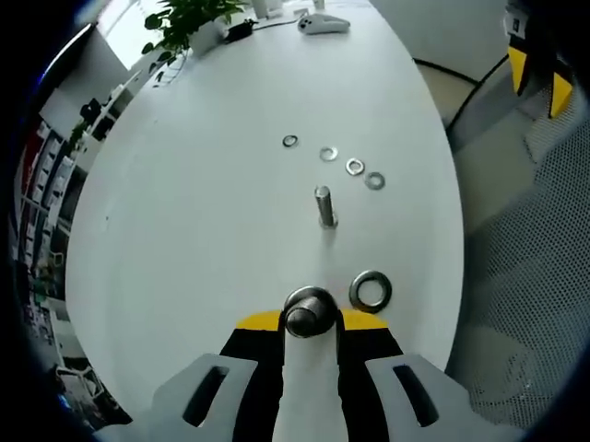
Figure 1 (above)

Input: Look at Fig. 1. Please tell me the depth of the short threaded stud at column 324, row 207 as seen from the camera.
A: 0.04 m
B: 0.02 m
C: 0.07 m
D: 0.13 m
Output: D
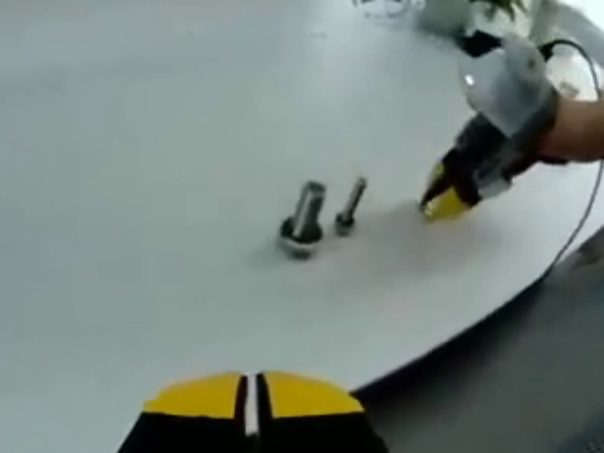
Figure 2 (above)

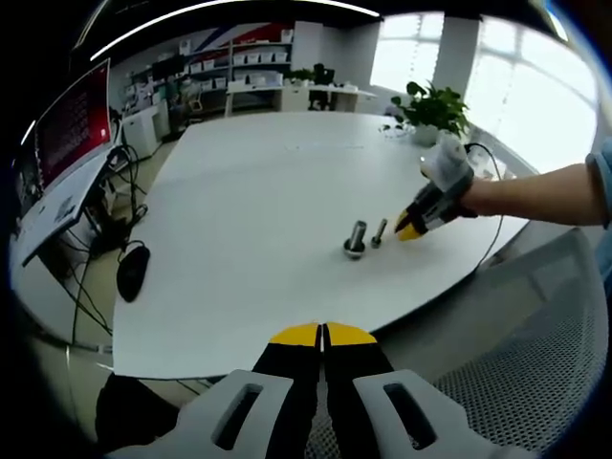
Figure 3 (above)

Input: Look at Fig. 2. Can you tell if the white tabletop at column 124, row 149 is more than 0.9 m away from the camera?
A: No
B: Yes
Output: A
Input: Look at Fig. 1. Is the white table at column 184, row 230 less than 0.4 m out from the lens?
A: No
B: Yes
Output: B
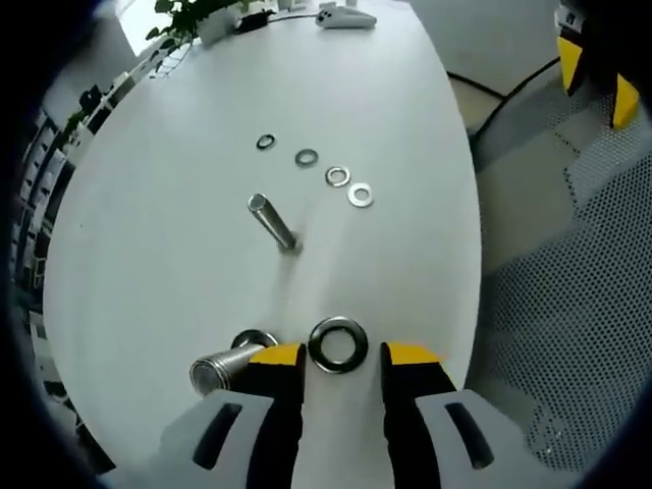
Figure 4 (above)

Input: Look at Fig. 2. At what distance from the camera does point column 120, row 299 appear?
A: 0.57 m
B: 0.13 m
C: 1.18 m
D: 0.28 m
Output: D
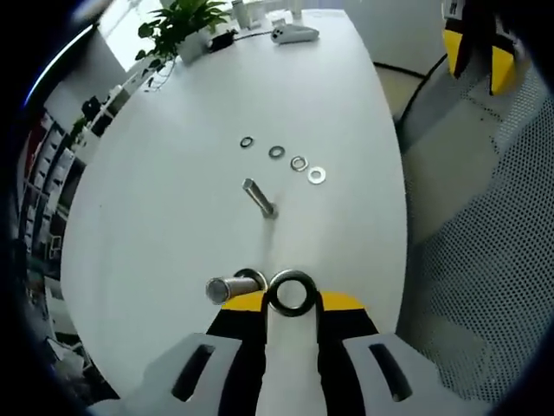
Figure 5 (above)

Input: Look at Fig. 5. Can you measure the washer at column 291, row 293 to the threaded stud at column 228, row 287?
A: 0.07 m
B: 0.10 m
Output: A
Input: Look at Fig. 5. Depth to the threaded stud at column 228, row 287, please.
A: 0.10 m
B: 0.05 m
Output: A
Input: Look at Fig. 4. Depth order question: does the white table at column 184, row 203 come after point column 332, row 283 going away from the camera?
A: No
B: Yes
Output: B
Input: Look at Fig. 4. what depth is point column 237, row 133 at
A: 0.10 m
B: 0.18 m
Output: B
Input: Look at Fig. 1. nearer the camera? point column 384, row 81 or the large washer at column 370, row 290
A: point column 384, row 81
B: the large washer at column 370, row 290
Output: B
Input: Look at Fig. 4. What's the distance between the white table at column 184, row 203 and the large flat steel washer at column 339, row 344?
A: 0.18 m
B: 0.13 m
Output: A
